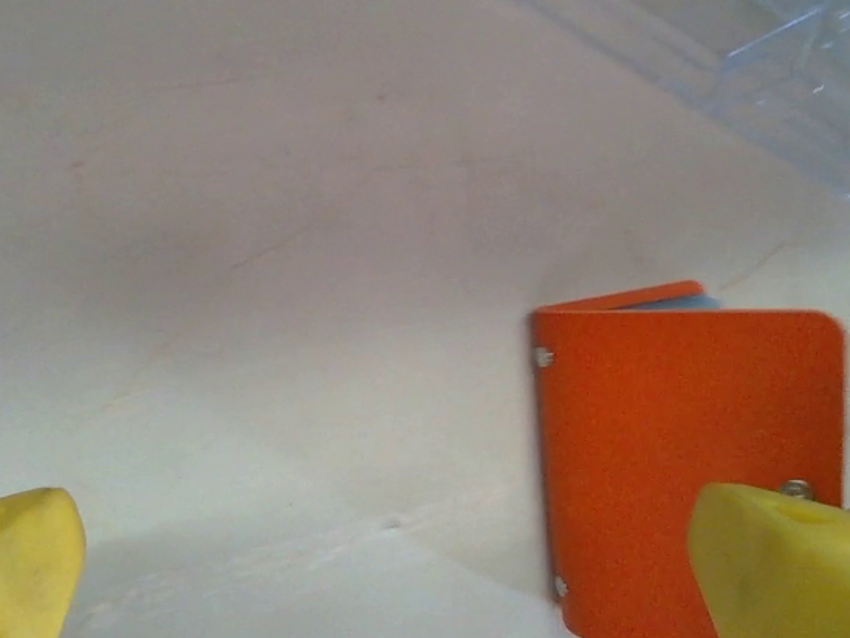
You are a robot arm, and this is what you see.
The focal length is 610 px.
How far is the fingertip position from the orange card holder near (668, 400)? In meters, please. Approximately 0.112 m.
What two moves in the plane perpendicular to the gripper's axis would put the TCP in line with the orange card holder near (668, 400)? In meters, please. Right by 0.081 m, down by 0.029 m.
